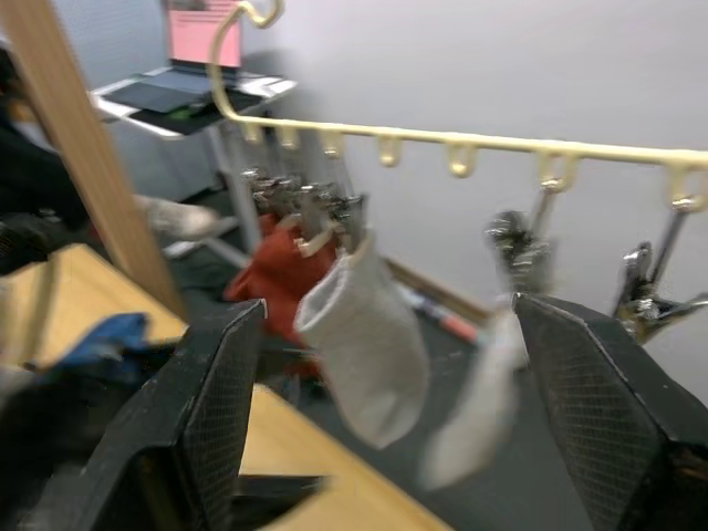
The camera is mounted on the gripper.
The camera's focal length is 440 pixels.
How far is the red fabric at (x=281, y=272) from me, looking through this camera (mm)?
It's about 278 millimeters away.
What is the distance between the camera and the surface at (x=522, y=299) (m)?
Somewhere near 0.105 meters.
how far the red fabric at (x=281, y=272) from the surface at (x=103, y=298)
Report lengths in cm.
Straight line: 32.9 centimeters.
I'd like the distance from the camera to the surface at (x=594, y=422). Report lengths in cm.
It's roughly 7.3 centimeters from the lens.
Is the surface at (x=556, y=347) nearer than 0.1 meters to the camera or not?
yes
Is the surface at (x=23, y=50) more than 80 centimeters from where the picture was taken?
no
